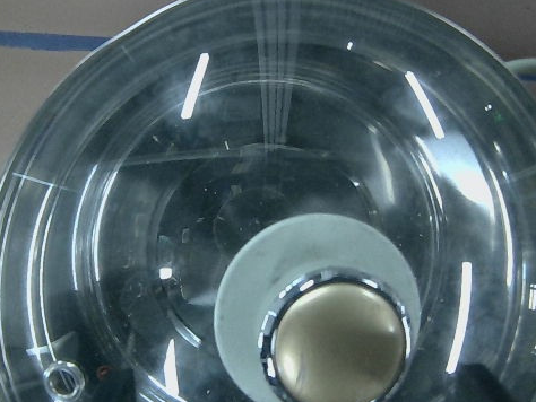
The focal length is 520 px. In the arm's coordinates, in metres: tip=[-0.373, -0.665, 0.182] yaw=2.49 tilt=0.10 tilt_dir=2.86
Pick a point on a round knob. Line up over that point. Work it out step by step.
Round knob: at (338, 344)
Spot straight below the gripper: (291, 377)
Error right in the picture ~ 0.011 m
Error up in the picture ~ 0.015 m
Picture right, in the arm's axes = (cos(yaw), sin(yaw)) = (cos(2.49), sin(2.49)) = (-0.795, 0.606)
Picture up, in the arm's axes = (-sin(yaw), cos(yaw)) = (-0.606, -0.795)
Move = error right * picture right + error up * picture up = 0.011 * (-0.795, 0.606) + 0.015 * (-0.606, -0.795) = (-0.018, -0.005) m
Target = tip + move = (-0.373, -0.665) + (-0.018, -0.005) = (-0.391, -0.670) m
Length of the move = sqrt((-0.018)**2 + (-0.005)**2) = 0.019 m
Lined up already (within 0.02 m)? 0.019 < 0.02, so yes
